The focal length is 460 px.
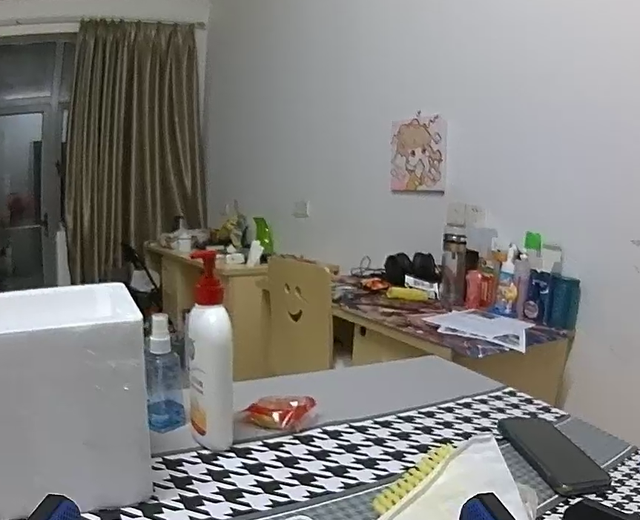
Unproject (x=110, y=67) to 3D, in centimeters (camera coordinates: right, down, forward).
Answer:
(-168.1, -173.0, 336.6)

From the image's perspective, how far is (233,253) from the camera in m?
2.158

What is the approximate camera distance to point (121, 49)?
3394 mm

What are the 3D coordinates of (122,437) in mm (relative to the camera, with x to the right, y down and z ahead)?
(-149, 130, 303)

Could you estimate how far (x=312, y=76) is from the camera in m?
2.383

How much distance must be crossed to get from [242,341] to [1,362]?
1735 millimetres

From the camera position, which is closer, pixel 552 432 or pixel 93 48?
pixel 552 432

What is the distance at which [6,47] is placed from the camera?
117.32 inches

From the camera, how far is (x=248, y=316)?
1.961 m

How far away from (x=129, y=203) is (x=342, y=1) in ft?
7.875

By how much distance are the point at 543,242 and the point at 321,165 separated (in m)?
1.302

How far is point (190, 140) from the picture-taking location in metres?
3.804

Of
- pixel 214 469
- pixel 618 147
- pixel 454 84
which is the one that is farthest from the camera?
pixel 454 84

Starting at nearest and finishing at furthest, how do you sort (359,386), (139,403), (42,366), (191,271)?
(42,366)
(139,403)
(359,386)
(191,271)

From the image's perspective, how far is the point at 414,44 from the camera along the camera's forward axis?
1.730 meters

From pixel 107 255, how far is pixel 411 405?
3440mm

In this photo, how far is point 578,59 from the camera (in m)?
1.145

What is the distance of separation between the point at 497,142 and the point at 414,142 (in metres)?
0.401

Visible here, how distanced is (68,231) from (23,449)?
3.563m

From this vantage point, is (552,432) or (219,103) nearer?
(552,432)

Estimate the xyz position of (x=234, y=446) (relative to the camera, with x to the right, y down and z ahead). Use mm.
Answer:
(-86, 189, 433)

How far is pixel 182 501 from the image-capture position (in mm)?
326

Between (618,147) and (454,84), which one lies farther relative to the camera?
(454,84)
